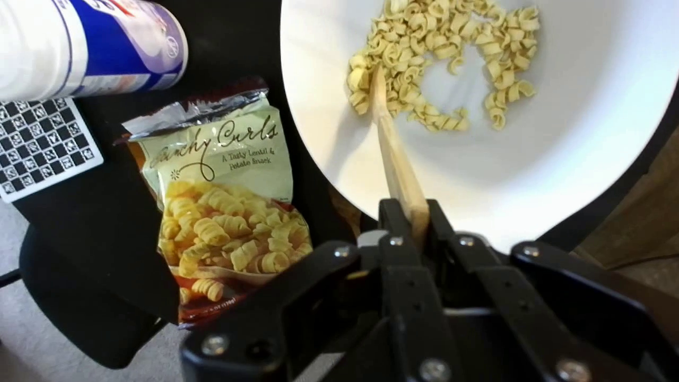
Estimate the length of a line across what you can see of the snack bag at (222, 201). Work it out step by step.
Real size ≈ 16.2 cm
Edge pixels: (161, 218), (291, 183)
Apparent size = √((291 − 161)² + (218 − 183)²) = 135 px
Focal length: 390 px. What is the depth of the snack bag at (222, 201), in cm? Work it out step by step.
Depth = focal length × real size / apparent size = 390 × 16.2 / 135 = 46.8 cm
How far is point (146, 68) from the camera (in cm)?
43.8
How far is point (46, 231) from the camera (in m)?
0.656
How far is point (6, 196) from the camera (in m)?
0.625
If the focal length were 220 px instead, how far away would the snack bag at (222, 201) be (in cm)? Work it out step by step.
Depth = focal length × real size / apparent size = 220 × 16.2 / 135 = 26.4 cm
